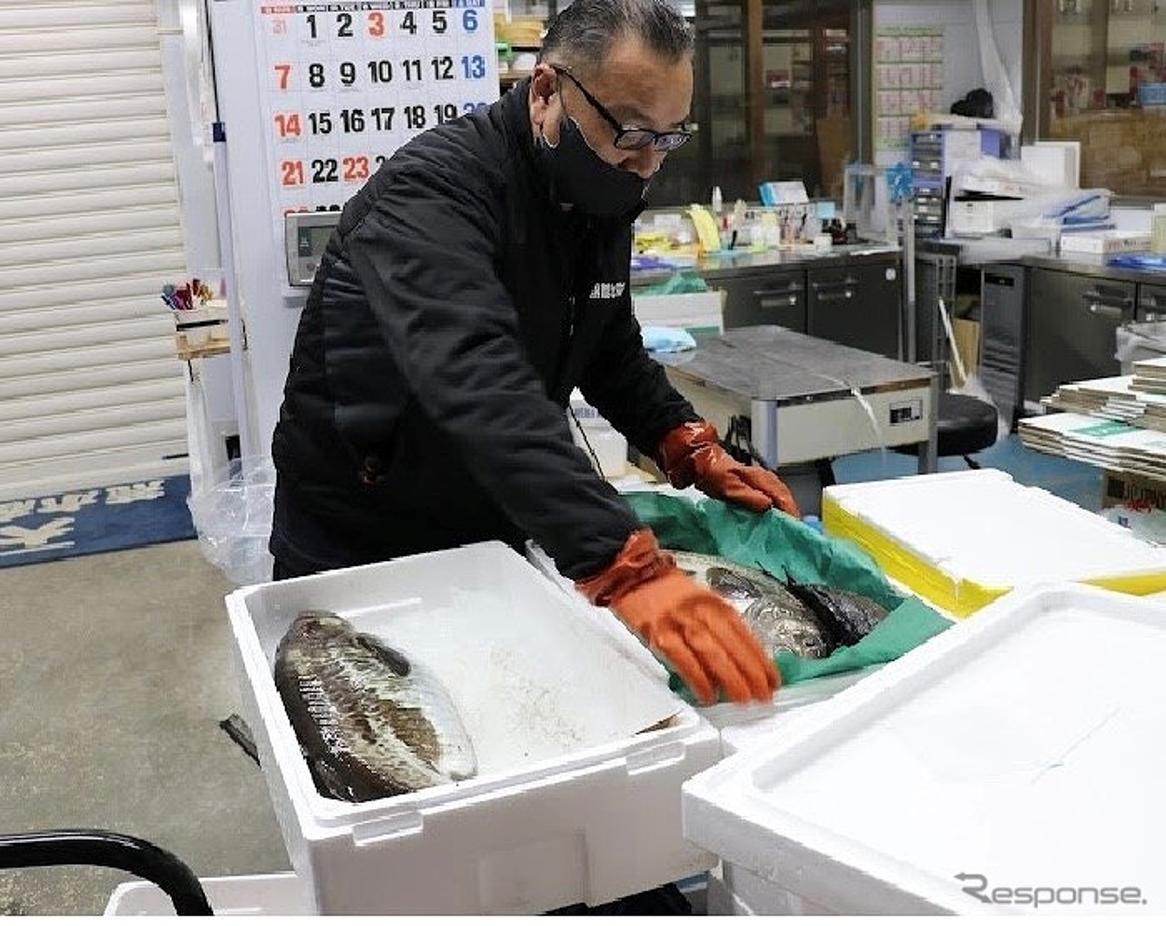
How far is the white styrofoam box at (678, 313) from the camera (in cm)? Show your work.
Opposite edges: (635, 310), (722, 310)
Actual span ≈ 30.7 cm
Apparent span = 722 - 635 = 87 px
Focal length ≈ 1170 px
Depth = focal length · actual span / apparent span = 1170 · 30.7 / 87 = 412.9 cm
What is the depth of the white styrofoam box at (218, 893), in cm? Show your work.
Opposite edges: (111, 894), (310, 894)
Actual span ≈ 28.2 cm
Apparent span = 310 - 111 = 199 px
Depth = focal length · actual span / apparent span = 1170 · 28.2 / 199 = 165.8 cm
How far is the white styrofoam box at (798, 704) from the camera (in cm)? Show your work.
Opposite edges: (704, 716), (882, 667)
Actual span ≈ 19.2 cm
Apparent span = √((882 - 704)² + (716 - 667)²) = 185 px
Depth = focal length · actual span / apparent span = 1170 · 19.2 / 185 = 121.4 cm
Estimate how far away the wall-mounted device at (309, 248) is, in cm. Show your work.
Opposite edges: (307, 212), (307, 286)
Actual span ≈ 16.9 cm
Apparent span = 286 - 212 = 74 px
Depth = focal length · actual span / apparent span = 1170 · 16.9 / 74 = 267.2 cm
